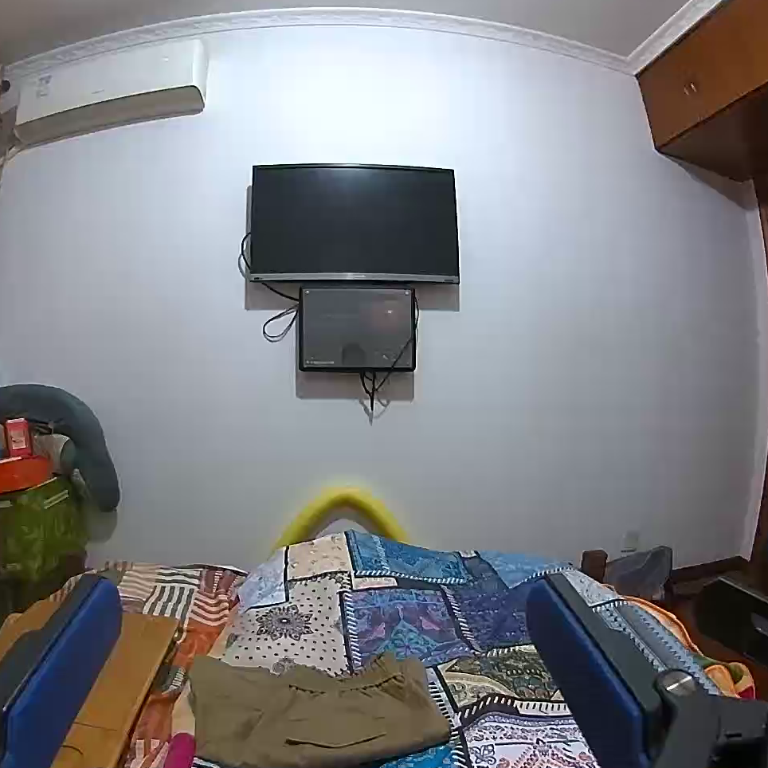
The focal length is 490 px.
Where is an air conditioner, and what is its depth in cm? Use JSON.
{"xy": [107, 89], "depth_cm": 141.2}
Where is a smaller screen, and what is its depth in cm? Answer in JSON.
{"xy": [356, 327], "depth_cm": 160.8}
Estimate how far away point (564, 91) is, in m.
1.540
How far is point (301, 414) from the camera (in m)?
1.721
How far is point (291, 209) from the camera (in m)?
1.550
